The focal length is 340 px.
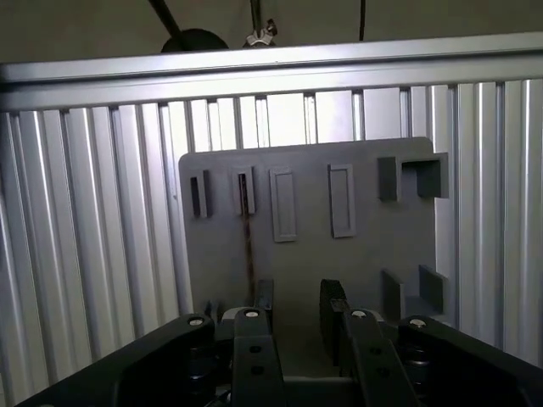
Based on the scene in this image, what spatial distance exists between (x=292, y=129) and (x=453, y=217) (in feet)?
0.51

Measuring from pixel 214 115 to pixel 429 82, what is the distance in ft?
0.58

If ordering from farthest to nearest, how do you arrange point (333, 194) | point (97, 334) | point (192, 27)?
point (192, 27), point (97, 334), point (333, 194)

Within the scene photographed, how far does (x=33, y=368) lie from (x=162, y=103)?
10.04 inches

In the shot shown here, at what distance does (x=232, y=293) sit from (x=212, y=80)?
0.17 meters

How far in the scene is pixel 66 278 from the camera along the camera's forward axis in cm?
28.2

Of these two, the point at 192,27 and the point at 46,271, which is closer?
the point at 46,271

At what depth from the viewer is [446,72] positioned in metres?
0.27

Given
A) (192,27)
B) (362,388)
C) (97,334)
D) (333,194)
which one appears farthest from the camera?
(192,27)

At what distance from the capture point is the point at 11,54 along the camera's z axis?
1017 millimetres

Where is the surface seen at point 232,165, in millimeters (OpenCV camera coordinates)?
(-32, -33, 266)

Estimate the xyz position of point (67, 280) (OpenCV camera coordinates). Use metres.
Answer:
(-0.174, 0.062, 0.282)

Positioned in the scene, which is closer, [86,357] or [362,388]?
[362,388]

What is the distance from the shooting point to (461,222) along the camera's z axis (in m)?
0.28

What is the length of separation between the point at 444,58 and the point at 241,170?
0.19 meters

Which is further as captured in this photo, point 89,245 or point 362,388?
point 89,245

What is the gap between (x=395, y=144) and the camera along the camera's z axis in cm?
27.0

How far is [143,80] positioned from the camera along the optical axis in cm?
27.1

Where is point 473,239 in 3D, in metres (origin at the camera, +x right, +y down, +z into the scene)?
(0.174, 0.028, 0.286)

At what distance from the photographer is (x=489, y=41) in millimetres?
268

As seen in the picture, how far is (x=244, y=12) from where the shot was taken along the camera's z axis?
3.337 feet

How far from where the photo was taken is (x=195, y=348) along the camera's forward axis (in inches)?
4.05

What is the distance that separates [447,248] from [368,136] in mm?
119
